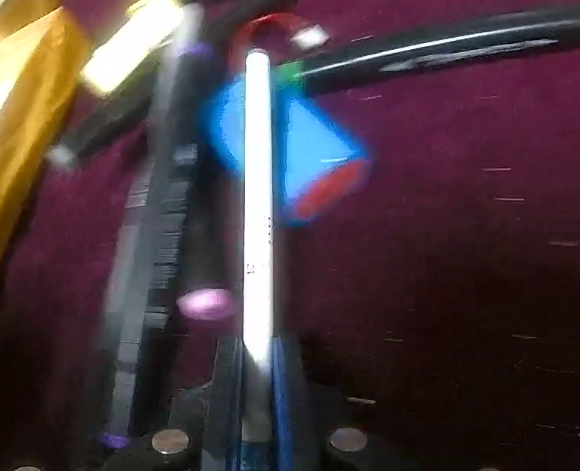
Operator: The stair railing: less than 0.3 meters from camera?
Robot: I'd need a view that shows the stair railing, and this one doesn't.
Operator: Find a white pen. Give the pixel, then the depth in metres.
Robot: 258,191, 0.14 meters
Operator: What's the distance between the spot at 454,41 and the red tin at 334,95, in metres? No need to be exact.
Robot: I don't see a red tin.
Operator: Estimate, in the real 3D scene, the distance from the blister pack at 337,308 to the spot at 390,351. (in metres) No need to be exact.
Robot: I'd need a view that shows the blister pack, and this one doesn't.
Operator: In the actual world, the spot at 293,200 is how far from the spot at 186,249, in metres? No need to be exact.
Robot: 0.04 meters
